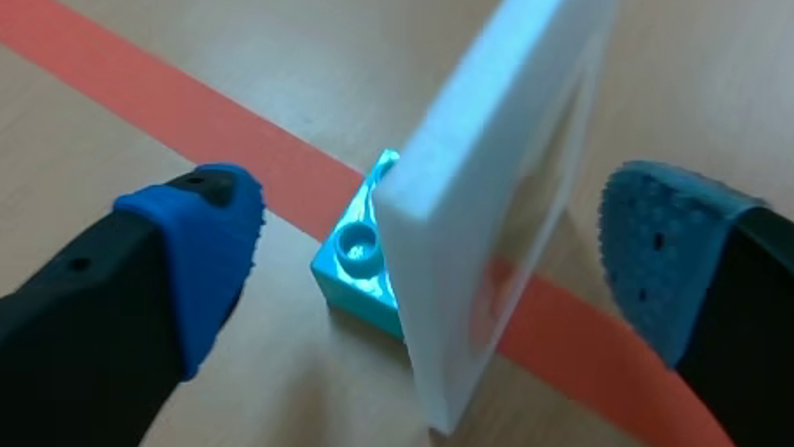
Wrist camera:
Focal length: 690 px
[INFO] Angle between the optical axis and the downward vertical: 25 deg
